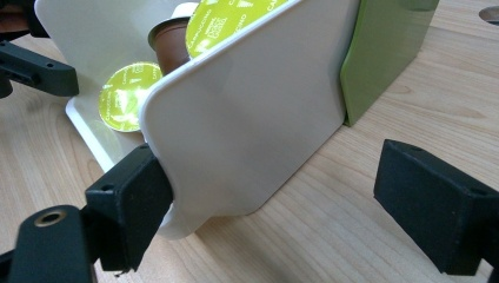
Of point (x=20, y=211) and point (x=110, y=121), point (x=20, y=211) is lower.
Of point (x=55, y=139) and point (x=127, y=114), point (x=55, y=139) is lower.
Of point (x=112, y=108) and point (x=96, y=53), point (x=112, y=108) is lower.
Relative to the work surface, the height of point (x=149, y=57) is 0.058 m.
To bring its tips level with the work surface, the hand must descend 0.059 m.
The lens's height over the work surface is 0.150 m.
